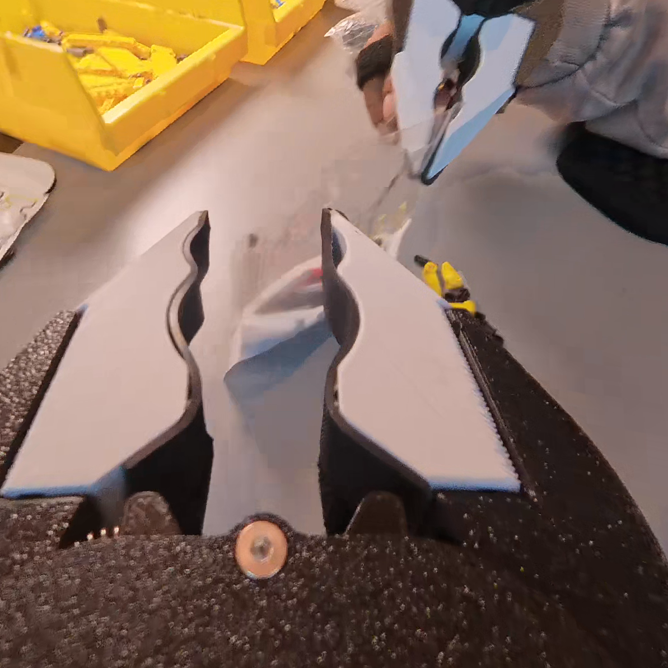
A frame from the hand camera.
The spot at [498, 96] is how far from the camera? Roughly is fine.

22 cm

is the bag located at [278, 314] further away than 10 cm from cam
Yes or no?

Yes

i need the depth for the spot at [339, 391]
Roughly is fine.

8 cm

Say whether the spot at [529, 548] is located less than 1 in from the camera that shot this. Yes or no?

No

